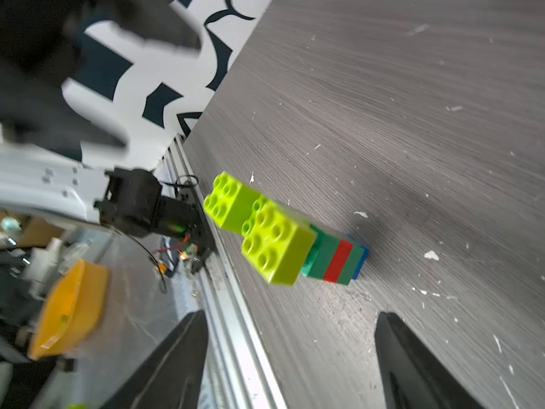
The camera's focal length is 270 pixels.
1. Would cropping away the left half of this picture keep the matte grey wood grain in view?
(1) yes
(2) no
1
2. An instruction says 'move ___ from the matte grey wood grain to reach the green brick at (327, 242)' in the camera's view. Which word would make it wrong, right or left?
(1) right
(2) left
1
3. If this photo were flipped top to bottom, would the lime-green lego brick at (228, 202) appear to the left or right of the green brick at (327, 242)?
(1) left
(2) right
1
